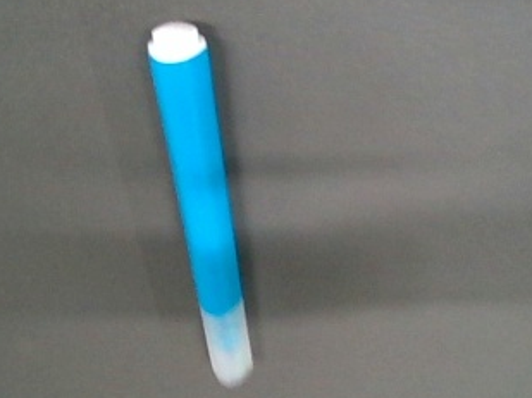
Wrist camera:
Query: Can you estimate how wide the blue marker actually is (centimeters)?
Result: 1.6 cm
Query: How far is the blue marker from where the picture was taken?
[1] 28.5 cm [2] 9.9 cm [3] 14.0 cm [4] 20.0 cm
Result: [4] 20.0 cm
